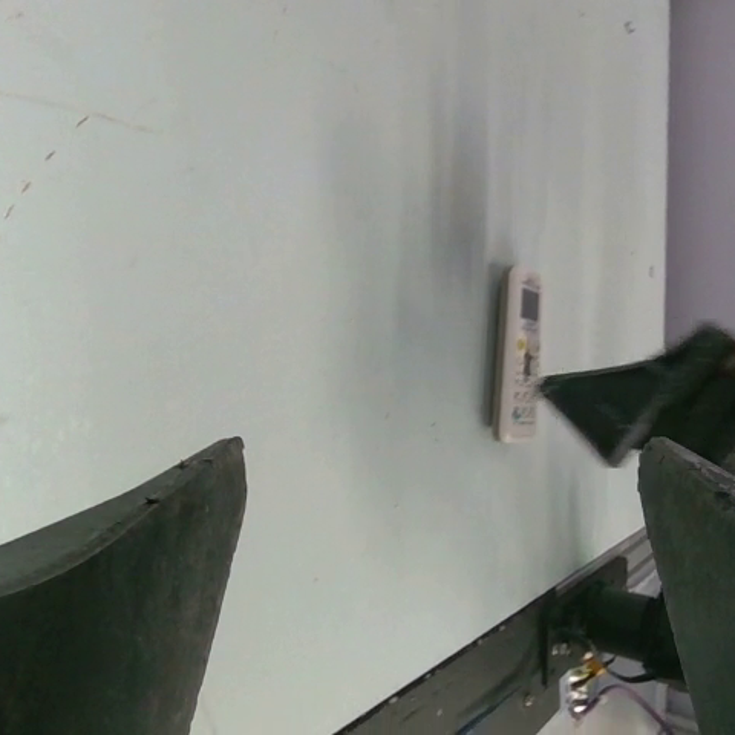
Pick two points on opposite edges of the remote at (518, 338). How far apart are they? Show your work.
Physical size ≈ 13.3 cm
Opposite edges: (513, 442), (523, 268)
Size in the image = √((523 − 513)² + (442 − 268)²) = 174 px
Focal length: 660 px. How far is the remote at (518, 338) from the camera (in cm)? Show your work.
Distance = focal length × physical size ÷ size in the image = 660 × 13.3 ÷ 174 = 50.4 cm
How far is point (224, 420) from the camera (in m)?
0.306
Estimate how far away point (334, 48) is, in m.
0.357
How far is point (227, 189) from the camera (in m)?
0.303
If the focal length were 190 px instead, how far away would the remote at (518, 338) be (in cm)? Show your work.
Distance = focal length × physical size ÷ size in the image = 190 × 13.3 ÷ 174 = 14.5 cm
